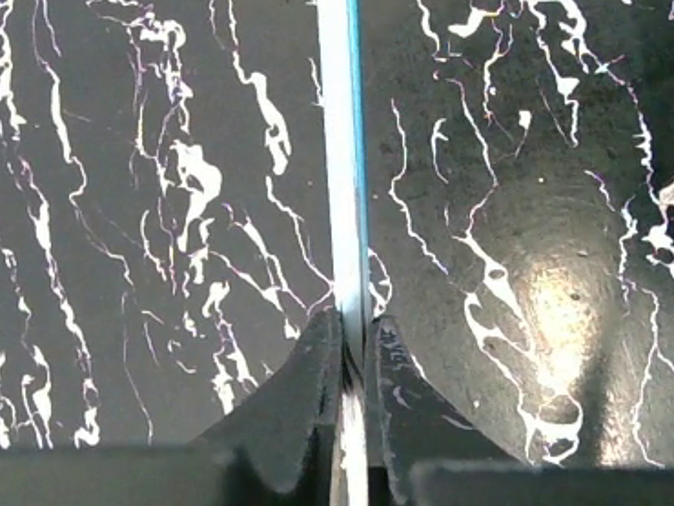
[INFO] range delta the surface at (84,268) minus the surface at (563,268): 14 centimetres
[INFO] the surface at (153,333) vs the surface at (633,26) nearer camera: the surface at (633,26)
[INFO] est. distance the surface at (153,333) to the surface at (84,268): 6 centimetres
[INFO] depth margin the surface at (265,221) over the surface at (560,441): 7 centimetres
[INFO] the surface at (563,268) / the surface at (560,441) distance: 7 centimetres
